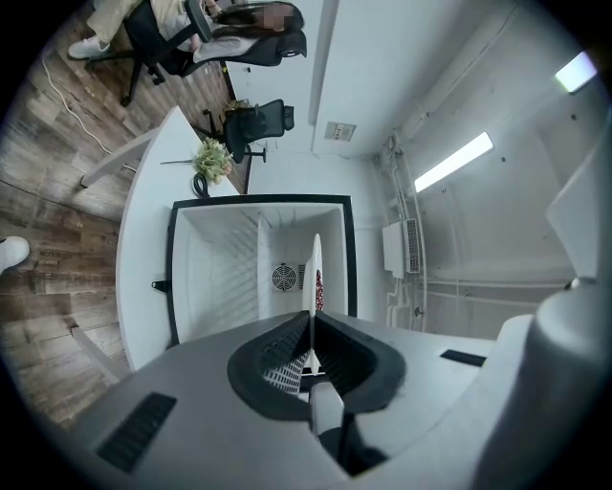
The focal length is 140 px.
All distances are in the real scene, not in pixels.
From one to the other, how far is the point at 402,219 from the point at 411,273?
1.045 m

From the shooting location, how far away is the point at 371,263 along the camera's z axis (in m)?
2.781

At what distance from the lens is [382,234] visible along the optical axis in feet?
9.025

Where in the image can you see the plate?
(314, 273)

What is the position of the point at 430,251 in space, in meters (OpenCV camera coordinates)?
(2.198, 0.152, 2.115)

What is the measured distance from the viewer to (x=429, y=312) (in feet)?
6.735

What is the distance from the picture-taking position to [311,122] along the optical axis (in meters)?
2.156

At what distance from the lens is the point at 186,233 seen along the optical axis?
0.319 metres

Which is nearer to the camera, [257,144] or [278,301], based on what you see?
[278,301]

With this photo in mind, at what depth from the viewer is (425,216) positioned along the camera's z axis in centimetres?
222.0

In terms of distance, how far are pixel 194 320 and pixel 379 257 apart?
3073 mm

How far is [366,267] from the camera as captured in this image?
2.767 meters

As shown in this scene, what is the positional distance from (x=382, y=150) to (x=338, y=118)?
1385 mm

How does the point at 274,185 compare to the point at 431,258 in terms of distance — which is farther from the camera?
the point at 274,185

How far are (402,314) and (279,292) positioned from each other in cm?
279.4

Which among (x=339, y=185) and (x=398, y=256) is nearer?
(x=398, y=256)

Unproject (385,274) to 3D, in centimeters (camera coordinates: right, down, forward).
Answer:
(163.3, 65.8, 276.0)

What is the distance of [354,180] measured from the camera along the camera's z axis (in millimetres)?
2997
